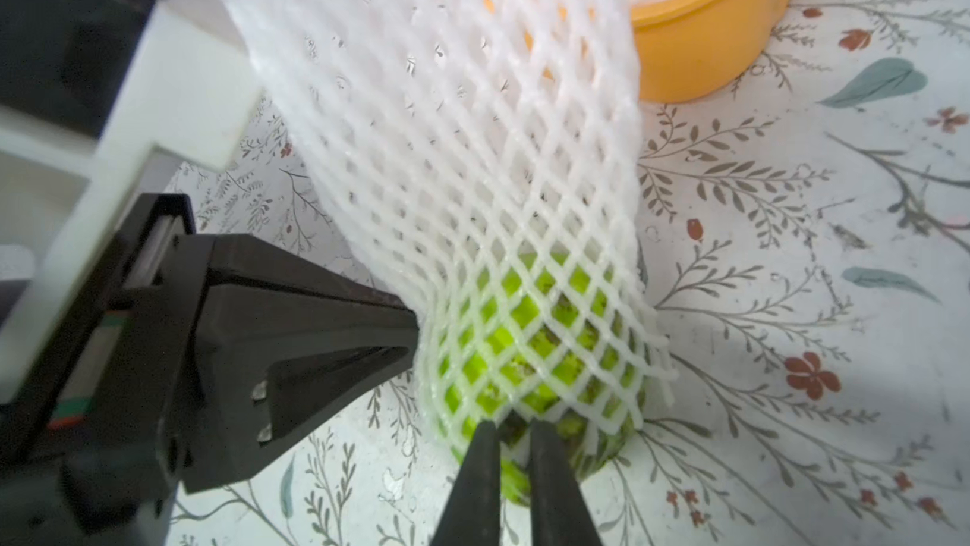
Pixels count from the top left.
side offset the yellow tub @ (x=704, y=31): Right 2.9 inches.
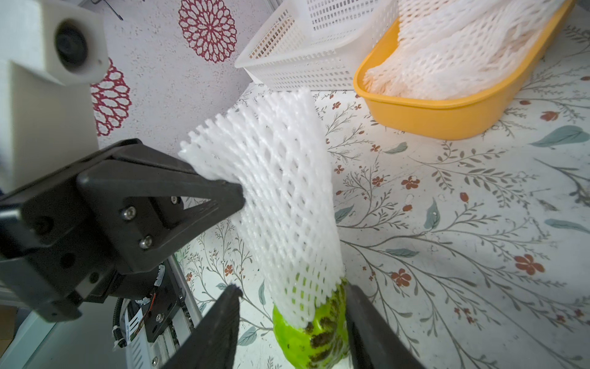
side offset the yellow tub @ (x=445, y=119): Right 5.9 inches.
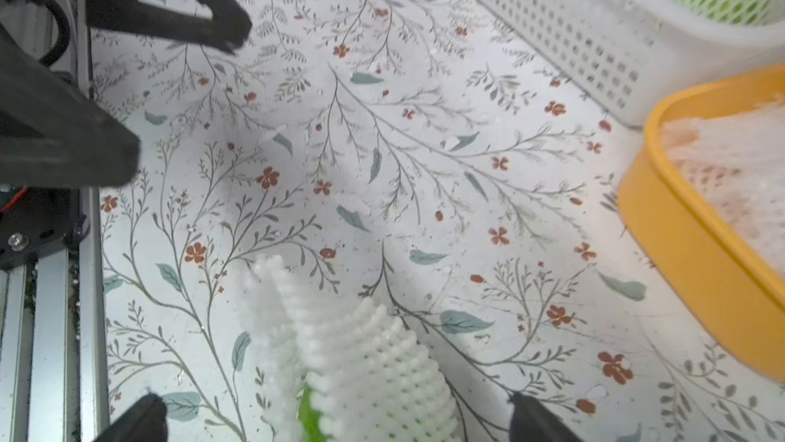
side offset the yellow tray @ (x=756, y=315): Right 8.0 inches.
